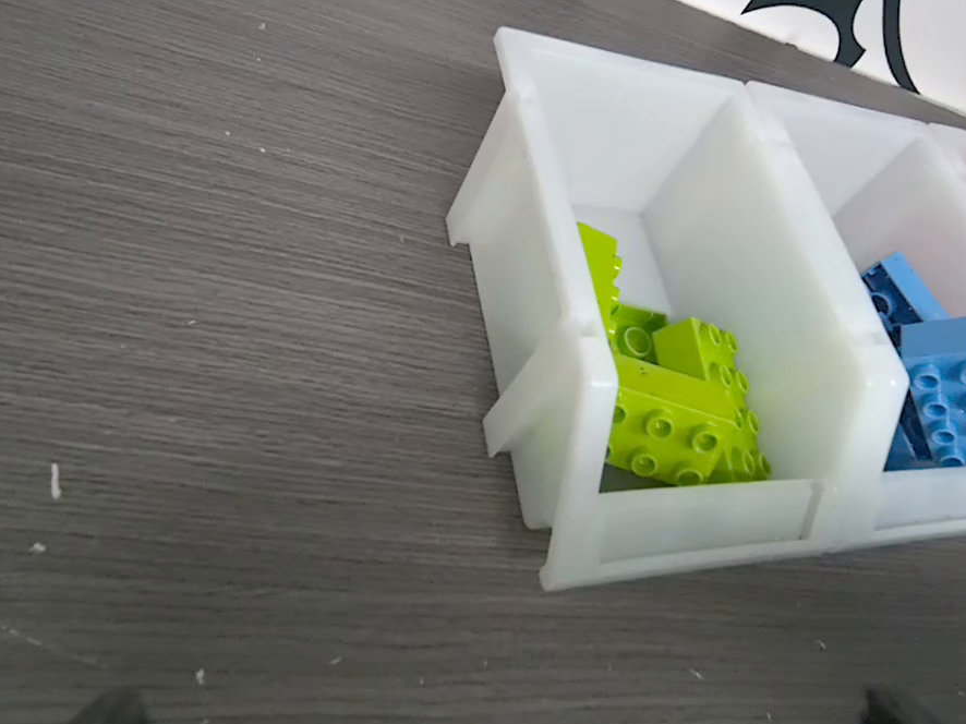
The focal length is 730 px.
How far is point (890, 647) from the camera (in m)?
0.298
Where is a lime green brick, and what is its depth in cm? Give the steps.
Position in the image: (691, 345)
Edges: (655, 331), (735, 365)
Size in pixels = √((735 − 655)² + (365 − 331)²) = 87 px
Physical size ≈ 3.4 cm
Depth = focal length × physical size / size in pixels = 730 × 3.4 / 87 = 28.5 cm
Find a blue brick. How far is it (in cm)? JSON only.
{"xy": [945, 350], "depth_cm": 28.4}
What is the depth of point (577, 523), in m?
0.219
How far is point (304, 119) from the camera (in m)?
0.325
